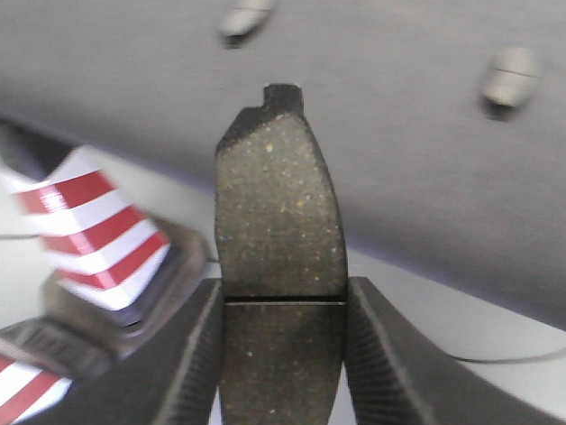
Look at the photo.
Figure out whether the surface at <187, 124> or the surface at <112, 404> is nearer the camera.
The surface at <112, 404> is nearer.
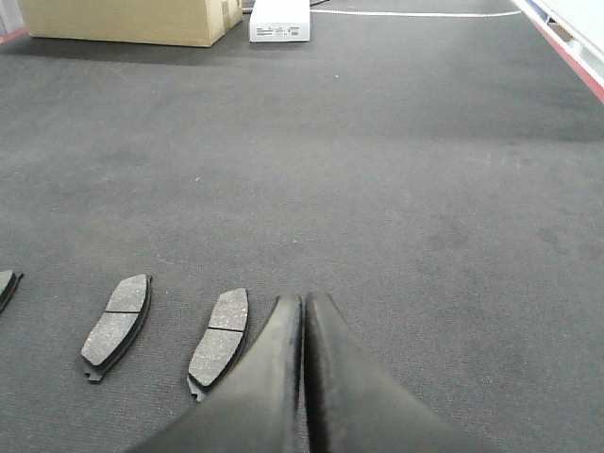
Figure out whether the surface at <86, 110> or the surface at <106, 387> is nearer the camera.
The surface at <106, 387> is nearer.
